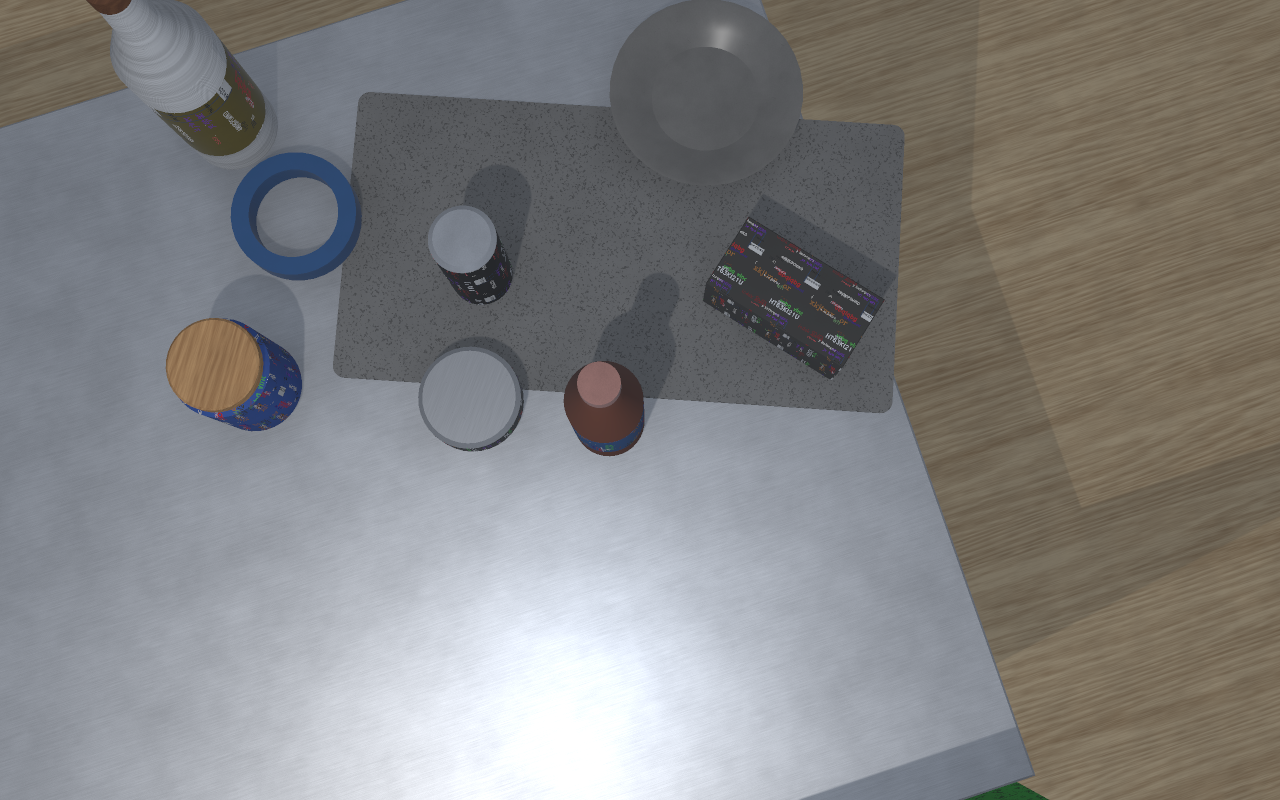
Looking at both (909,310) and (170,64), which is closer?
(170,64)

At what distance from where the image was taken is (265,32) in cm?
218.7

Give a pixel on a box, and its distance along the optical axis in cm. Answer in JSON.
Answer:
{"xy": [791, 298], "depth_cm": 113.3}

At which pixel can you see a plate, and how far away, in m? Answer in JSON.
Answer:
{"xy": [706, 92], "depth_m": 1.229}

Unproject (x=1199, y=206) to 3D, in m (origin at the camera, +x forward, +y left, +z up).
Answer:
(2.140, -0.845, 0.292)

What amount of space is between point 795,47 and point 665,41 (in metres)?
1.00

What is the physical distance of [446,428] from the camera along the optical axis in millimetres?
1163

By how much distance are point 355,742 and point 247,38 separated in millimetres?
1371

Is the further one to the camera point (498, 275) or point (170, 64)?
point (498, 275)

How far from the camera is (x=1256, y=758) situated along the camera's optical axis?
203.6cm

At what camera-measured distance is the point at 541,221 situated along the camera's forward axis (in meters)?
1.22

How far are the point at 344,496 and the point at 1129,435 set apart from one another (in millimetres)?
1328

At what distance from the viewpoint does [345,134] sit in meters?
1.23

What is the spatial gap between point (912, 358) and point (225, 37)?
3.809 feet

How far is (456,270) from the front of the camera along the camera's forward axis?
1081 millimetres

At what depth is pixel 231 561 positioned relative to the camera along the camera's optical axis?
1.19 m

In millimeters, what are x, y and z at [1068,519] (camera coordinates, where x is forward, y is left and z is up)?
(2082, -630, -176)

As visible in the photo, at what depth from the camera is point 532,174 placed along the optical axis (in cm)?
122.6

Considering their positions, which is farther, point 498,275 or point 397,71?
point 397,71
